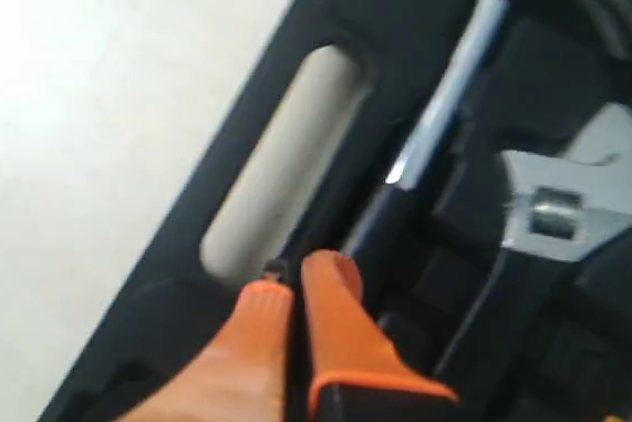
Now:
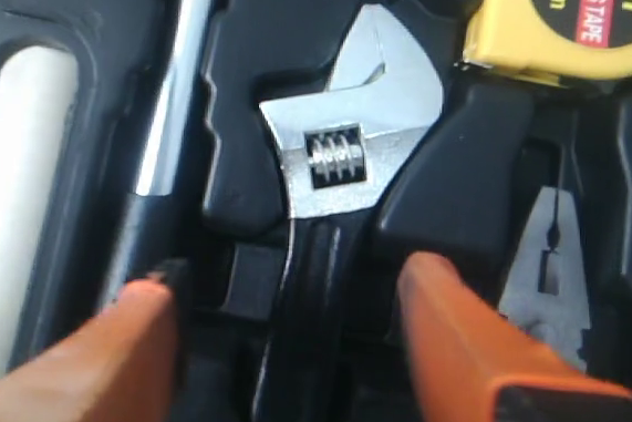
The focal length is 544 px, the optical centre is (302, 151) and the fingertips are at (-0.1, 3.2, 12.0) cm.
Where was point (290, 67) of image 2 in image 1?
[535, 129]
